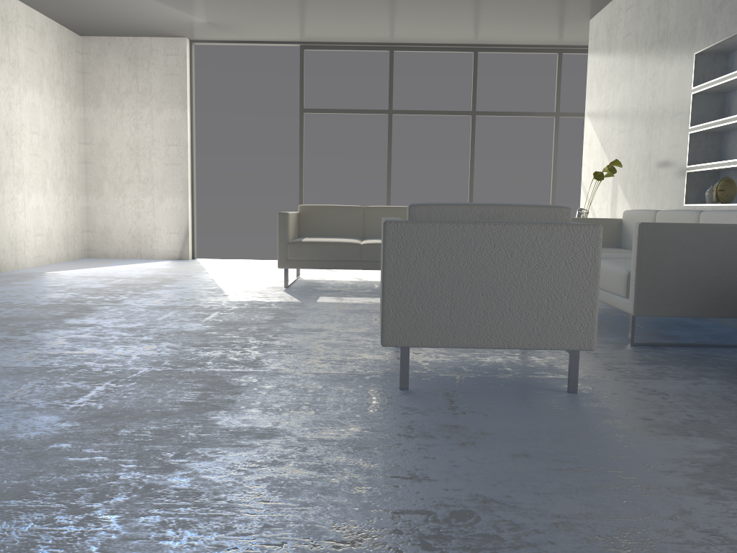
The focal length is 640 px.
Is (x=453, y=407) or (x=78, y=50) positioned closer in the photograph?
(x=453, y=407)

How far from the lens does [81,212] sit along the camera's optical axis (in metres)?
7.28

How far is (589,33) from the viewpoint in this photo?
6701 mm

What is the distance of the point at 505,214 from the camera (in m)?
2.23

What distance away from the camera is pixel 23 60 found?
603 centimetres

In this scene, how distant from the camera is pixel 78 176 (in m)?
7.19

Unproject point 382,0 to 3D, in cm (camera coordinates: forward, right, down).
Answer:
(575, 13, -249)

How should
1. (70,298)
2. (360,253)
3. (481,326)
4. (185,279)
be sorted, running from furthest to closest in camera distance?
(185,279) > (360,253) > (70,298) > (481,326)

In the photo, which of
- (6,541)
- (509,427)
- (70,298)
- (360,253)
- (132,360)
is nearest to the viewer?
(6,541)

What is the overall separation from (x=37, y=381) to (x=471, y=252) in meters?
1.60

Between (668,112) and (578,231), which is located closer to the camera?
(578,231)

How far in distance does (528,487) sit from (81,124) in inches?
282

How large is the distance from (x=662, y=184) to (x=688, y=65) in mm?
821

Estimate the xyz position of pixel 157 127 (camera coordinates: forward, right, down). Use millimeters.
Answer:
(7258, -2402, -1698)

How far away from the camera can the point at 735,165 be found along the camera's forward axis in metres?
3.64

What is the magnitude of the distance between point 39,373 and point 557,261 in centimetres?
193

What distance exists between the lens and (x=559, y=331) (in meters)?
2.20

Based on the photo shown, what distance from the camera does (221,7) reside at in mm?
6046

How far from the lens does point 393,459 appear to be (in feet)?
5.34

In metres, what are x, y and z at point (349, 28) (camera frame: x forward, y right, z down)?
(6.67, -0.20, -2.59)

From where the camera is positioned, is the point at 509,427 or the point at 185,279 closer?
the point at 509,427

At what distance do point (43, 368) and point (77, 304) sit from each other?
65.3 inches

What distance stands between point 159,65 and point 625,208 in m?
5.20
